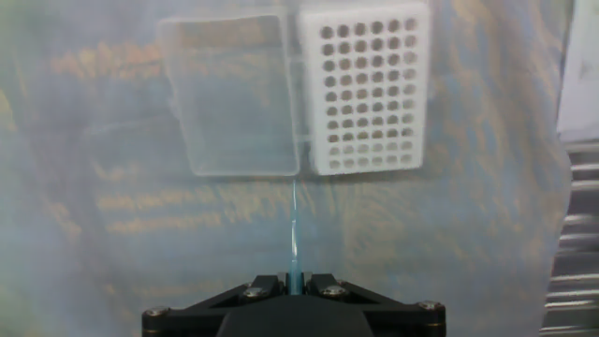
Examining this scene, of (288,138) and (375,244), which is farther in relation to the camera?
(375,244)

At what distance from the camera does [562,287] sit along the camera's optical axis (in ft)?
1.498

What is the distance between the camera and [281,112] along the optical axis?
336 millimetres

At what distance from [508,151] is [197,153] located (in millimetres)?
261

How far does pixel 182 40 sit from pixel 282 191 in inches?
6.11

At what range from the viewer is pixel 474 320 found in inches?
19.59

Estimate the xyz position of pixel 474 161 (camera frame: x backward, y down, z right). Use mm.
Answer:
(-360, -3, 146)

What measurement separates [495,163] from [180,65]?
0.880ft

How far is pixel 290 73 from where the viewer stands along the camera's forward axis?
1.036 ft

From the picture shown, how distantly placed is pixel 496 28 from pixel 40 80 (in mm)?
338

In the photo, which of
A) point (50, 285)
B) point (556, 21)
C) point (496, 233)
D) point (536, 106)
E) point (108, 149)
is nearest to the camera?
point (556, 21)

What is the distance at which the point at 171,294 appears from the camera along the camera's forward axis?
0.486m

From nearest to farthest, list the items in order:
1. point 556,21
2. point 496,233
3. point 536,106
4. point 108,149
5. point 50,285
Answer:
point 556,21 < point 536,106 < point 108,149 < point 496,233 < point 50,285

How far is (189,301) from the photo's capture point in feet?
1.617

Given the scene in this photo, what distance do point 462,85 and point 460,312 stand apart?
0.957ft

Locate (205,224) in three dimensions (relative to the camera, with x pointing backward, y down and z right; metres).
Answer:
(-0.416, 0.059, -0.095)

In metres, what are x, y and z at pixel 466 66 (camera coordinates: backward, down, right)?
(-0.309, -0.071, 0.119)

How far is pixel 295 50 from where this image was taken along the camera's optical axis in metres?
0.305

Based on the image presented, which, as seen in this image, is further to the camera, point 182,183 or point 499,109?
point 182,183

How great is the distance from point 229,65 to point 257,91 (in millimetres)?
29

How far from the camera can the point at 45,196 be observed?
1.310 ft

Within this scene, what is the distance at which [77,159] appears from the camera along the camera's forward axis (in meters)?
0.372

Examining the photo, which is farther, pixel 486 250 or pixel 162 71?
pixel 486 250
